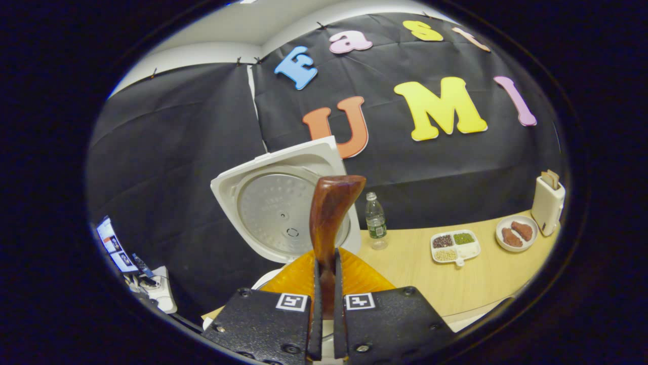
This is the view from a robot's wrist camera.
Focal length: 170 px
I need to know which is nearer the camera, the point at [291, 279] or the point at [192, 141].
The point at [291, 279].

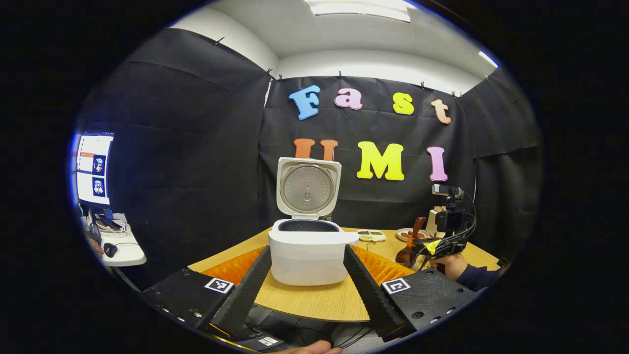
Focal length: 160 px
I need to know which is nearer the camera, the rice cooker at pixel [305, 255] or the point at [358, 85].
The rice cooker at pixel [305, 255].

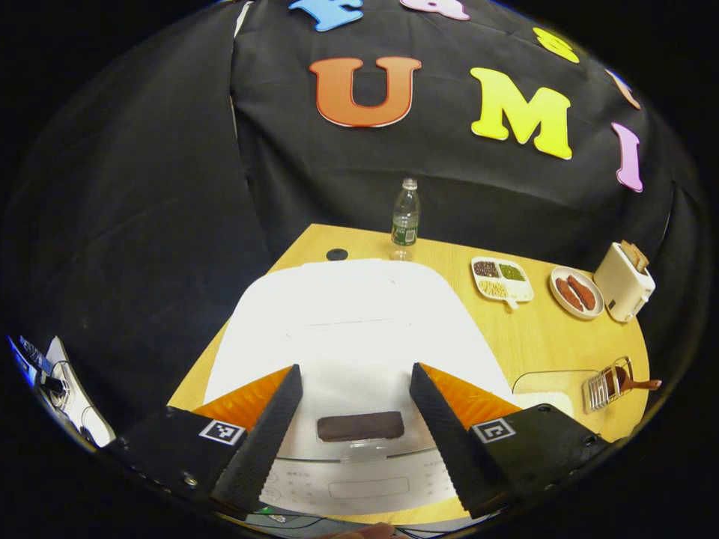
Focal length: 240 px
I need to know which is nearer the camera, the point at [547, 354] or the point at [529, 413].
The point at [529, 413].

